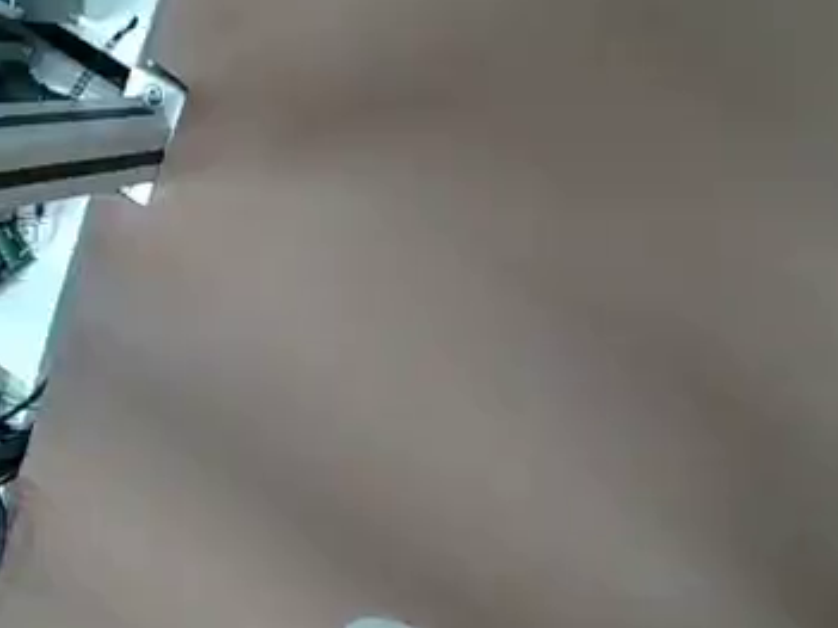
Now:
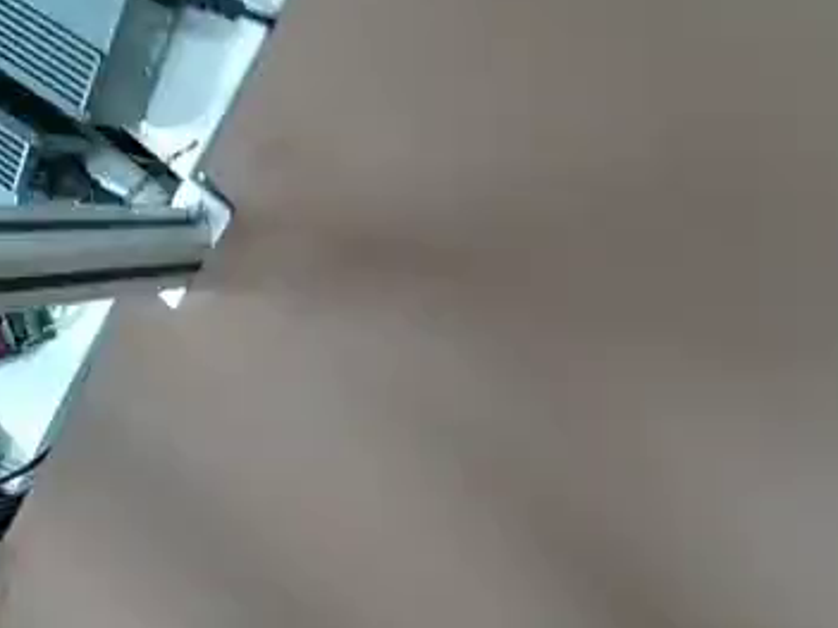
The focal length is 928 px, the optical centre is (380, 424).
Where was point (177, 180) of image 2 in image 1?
[126, 72]
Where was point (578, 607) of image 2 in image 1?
[598, 443]
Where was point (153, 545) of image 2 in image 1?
[166, 455]
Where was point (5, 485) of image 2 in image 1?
[12, 421]
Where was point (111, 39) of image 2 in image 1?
out of view
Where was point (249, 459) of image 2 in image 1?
[245, 350]
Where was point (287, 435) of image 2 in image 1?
[280, 318]
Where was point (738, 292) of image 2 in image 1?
[720, 80]
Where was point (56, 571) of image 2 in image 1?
[75, 498]
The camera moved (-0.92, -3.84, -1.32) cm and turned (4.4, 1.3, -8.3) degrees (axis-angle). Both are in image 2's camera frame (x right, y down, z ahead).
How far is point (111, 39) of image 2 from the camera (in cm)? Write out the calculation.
Same point in image 1: out of view, so can't triangulate
Estimated depth ≈ 52.4 cm
